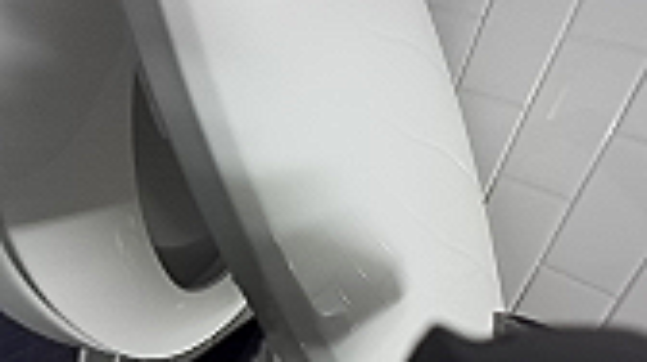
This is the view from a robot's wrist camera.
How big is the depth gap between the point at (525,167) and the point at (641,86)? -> 76 millimeters
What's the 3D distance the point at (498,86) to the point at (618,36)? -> 117 millimeters
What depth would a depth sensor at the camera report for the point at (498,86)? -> 416 millimeters
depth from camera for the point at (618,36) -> 358 millimeters
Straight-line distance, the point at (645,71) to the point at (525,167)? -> 143 millimeters
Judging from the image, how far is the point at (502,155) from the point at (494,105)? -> 63 millimeters
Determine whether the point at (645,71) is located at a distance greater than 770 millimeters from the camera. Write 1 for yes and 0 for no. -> 0
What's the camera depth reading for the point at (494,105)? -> 421 millimeters
